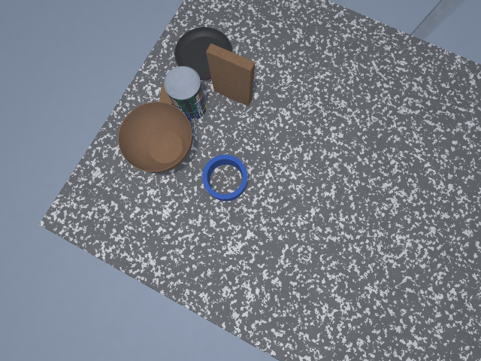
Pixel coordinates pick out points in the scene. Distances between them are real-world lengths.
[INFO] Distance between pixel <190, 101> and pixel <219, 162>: 13.9 cm
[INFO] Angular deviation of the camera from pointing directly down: 10°
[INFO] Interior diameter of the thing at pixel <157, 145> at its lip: 14.9 cm
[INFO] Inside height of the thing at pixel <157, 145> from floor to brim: 7.3 cm
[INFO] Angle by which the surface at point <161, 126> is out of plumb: 45°
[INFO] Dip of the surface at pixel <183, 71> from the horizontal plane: 0°
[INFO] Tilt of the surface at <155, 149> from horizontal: 0°
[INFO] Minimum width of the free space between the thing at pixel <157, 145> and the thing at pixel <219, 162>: 4.2 cm
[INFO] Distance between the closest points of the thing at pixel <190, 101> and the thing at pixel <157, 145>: 0.6 cm
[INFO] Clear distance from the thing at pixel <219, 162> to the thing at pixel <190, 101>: 11.5 cm
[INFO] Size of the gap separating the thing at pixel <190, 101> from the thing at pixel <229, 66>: 3.0 cm
